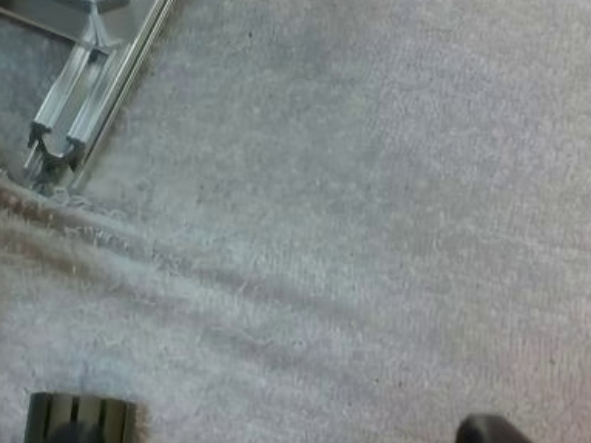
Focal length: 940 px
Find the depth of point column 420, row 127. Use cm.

41.6 cm.

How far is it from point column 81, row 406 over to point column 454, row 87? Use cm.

21.3 cm.

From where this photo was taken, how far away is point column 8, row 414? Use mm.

368 mm.

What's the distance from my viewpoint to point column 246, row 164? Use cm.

40.6 cm.

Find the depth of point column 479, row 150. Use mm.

414 mm.

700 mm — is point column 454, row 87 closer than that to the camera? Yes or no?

Yes.

